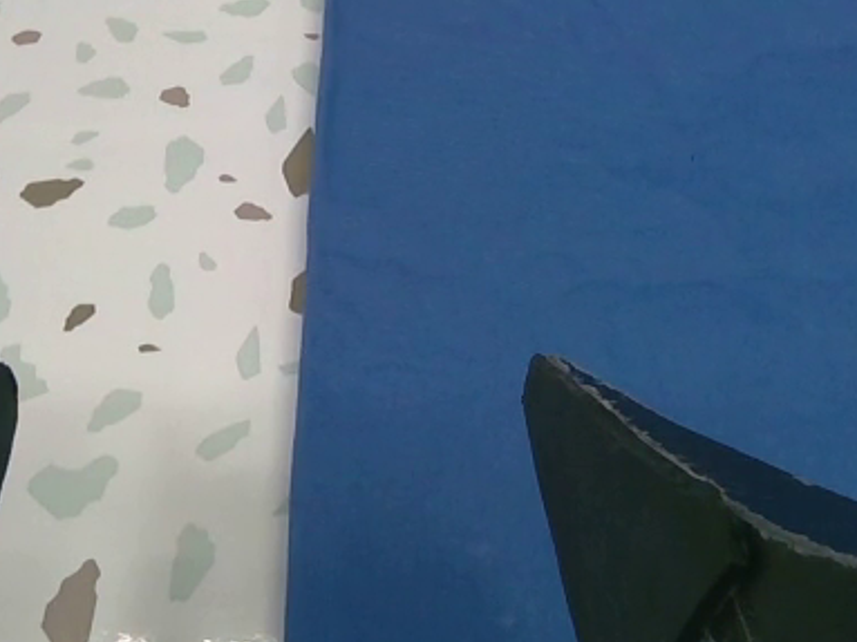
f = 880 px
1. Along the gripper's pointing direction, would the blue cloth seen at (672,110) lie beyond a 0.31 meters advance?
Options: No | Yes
No
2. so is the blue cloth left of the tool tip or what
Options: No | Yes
No
